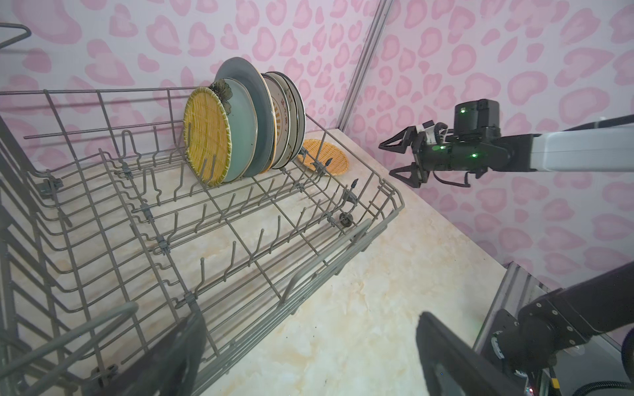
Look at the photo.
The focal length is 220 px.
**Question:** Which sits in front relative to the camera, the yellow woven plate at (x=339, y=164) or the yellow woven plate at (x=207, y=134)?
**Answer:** yellow woven plate at (x=207, y=134)

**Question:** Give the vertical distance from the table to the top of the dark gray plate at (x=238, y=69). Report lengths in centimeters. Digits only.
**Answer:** 24.0

